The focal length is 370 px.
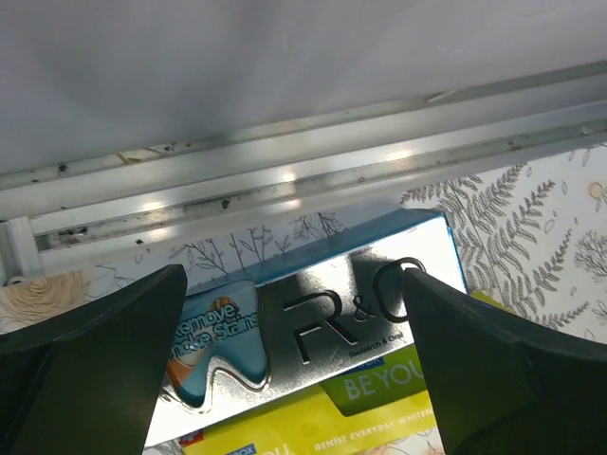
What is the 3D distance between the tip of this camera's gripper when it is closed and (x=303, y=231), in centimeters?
4.1

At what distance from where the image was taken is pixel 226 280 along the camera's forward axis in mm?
178

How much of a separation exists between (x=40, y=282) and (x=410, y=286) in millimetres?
168

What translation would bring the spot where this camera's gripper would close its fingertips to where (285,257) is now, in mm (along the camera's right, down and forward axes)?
(-3, -6, 24)

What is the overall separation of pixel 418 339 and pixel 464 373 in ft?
0.119

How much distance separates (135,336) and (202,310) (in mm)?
38

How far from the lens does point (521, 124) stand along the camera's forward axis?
20.0cm

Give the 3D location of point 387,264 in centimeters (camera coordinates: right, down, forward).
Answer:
(3.7, 1.4, 15.0)

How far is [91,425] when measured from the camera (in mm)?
84

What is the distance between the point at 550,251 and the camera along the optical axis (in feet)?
0.665

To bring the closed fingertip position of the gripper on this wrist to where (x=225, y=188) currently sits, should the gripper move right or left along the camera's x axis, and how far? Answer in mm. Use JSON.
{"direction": "left", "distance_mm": 34}

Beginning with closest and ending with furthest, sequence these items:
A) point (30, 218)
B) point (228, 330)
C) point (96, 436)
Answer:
point (96, 436)
point (228, 330)
point (30, 218)

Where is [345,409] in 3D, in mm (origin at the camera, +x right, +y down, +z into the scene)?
(21, 74, 155)

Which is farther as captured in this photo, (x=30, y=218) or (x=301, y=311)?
(x=30, y=218)

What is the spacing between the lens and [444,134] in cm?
19.9

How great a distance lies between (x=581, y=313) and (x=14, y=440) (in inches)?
10.00

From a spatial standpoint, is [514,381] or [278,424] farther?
[278,424]

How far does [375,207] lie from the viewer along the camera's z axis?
0.622 ft

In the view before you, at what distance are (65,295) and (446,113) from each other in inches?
8.44

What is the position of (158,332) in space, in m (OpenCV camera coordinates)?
(-0.046, 0.034, 0.124)

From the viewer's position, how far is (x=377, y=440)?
0.514 ft

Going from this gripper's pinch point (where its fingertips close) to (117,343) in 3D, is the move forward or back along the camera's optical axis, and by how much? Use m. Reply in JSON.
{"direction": "back", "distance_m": 0.054}

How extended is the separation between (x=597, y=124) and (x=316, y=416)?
214mm

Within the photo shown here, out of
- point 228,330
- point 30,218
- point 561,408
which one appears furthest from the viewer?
point 30,218

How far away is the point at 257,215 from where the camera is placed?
7.26 inches

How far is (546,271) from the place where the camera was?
203mm

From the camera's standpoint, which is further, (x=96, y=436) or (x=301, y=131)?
(x=301, y=131)
